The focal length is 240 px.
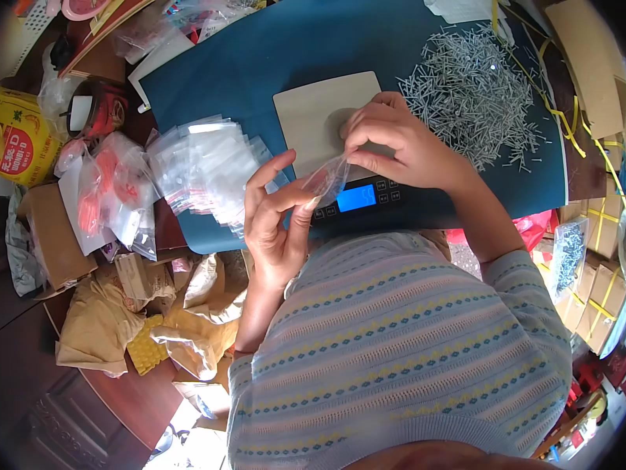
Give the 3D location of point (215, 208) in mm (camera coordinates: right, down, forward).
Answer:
(-169, -47, 393)

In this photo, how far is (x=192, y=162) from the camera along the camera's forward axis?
14.55 inches

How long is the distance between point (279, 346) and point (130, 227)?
0.375 m

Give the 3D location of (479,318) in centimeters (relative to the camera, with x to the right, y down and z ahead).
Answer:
(14.8, 7.3, 16.6)

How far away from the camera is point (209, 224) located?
1.336ft

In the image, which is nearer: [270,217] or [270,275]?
[270,217]

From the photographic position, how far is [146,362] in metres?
0.881

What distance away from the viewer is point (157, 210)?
1.380 feet

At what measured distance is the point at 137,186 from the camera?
0.367m

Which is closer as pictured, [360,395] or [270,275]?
[360,395]

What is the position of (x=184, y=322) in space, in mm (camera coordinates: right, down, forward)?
(-415, 287, 667)

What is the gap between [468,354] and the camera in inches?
5.81

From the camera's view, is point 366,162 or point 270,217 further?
point 366,162

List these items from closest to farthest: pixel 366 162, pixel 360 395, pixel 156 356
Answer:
pixel 360 395
pixel 366 162
pixel 156 356

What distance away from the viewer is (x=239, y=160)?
373 mm

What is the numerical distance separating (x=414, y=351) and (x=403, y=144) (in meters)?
0.176

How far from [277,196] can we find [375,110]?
125 mm

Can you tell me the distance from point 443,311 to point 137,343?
49.15 inches

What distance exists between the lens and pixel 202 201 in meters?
0.388

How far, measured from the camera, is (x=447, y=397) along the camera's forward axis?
13.0 cm

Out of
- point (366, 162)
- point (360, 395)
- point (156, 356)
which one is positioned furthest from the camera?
point (156, 356)

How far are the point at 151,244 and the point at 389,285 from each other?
0.452m

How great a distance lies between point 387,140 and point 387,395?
213 millimetres
